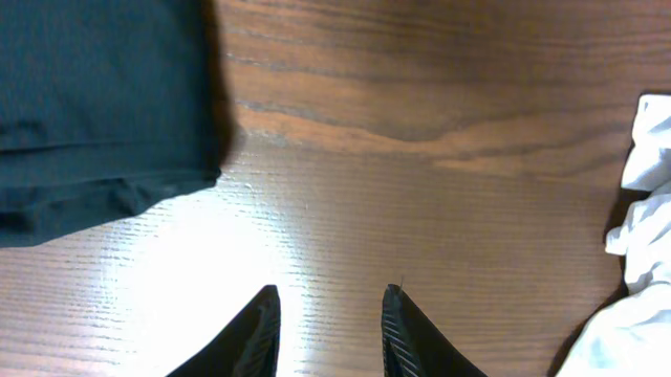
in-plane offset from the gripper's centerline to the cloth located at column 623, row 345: Right by 214 mm and down by 139 mm
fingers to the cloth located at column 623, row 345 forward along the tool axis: 108 mm
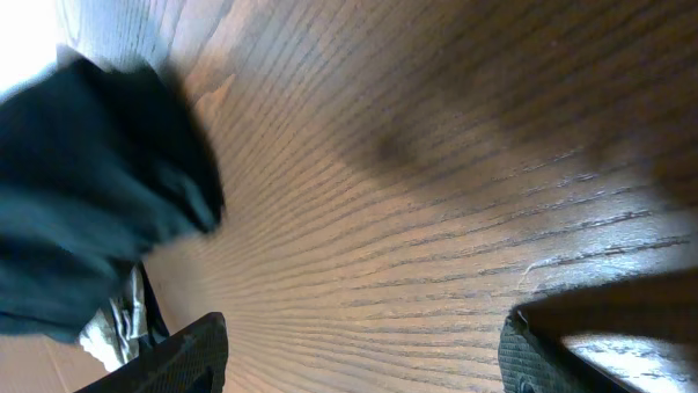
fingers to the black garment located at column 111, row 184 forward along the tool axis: 111 mm
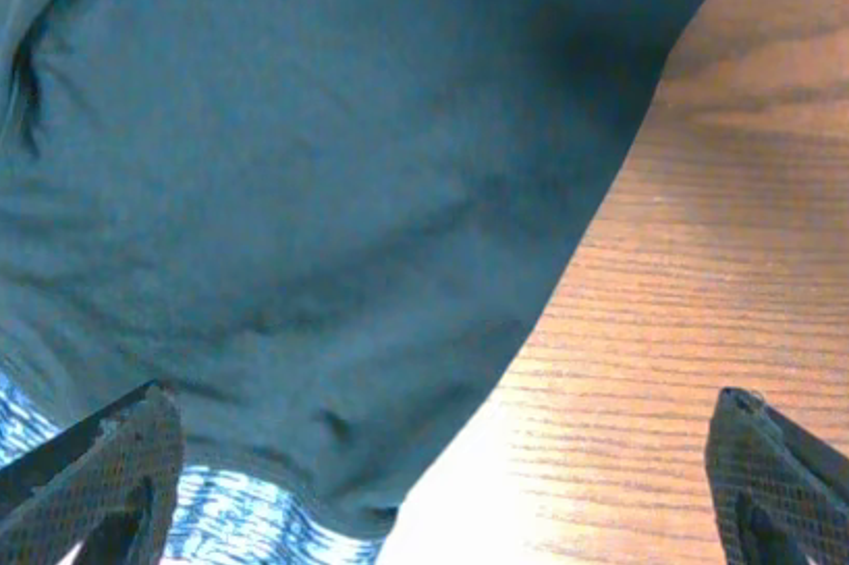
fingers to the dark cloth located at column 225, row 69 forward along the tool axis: 178 mm
